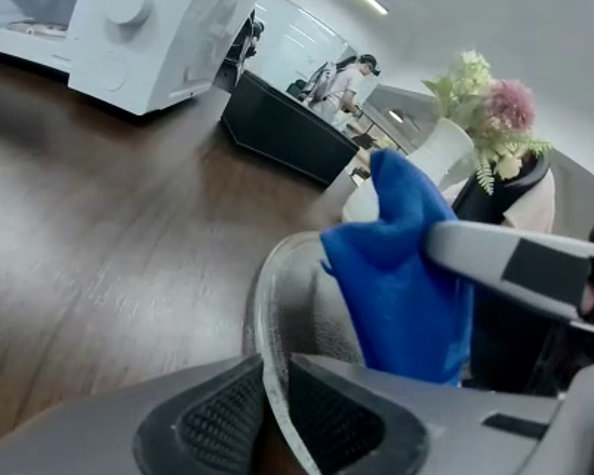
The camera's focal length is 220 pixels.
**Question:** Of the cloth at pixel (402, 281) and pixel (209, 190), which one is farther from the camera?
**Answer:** pixel (209, 190)

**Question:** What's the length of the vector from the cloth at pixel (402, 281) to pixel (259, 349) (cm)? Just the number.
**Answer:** 9

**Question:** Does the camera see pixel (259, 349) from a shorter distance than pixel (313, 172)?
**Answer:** Yes

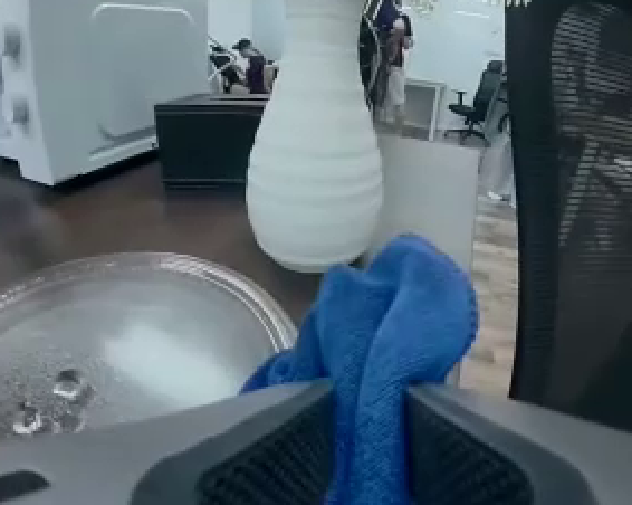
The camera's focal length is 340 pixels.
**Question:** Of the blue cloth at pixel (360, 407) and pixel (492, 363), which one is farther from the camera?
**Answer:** pixel (492, 363)

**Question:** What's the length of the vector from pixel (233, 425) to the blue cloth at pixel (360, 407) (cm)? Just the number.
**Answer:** 4

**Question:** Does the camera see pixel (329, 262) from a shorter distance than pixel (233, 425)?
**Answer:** No

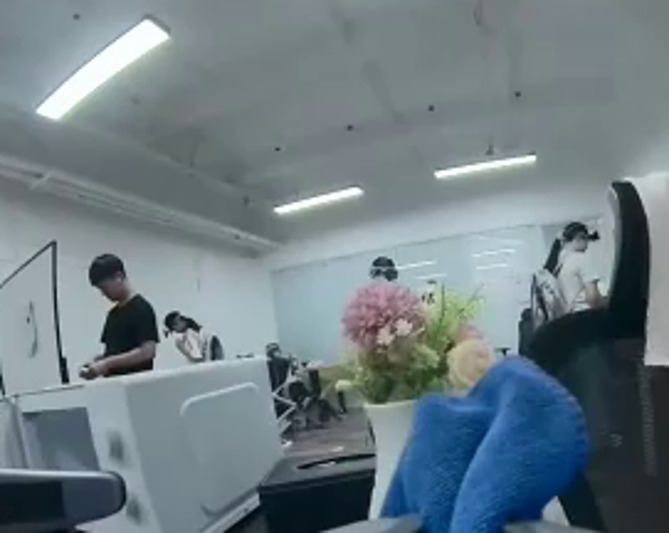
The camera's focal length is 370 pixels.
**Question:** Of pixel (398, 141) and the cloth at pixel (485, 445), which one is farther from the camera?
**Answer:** pixel (398, 141)

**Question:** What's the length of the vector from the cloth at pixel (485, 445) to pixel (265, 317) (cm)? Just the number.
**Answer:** 646

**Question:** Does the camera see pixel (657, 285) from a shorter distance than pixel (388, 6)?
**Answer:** Yes

